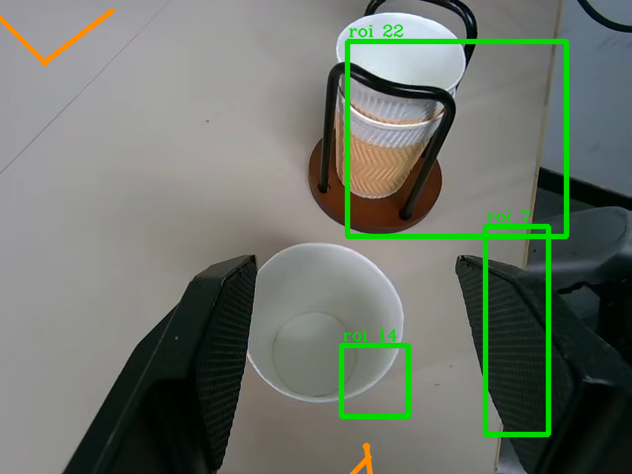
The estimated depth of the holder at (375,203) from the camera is 29cm.
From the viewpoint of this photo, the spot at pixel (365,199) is 30cm away.
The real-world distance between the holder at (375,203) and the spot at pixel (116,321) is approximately 20cm.
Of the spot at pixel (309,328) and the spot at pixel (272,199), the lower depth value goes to the spot at pixel (309,328).
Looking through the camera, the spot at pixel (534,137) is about 33cm away.
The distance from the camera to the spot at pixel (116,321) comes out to 26cm.
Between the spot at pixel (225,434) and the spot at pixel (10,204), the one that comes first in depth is the spot at pixel (225,434).
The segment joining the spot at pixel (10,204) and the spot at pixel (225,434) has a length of 32cm.
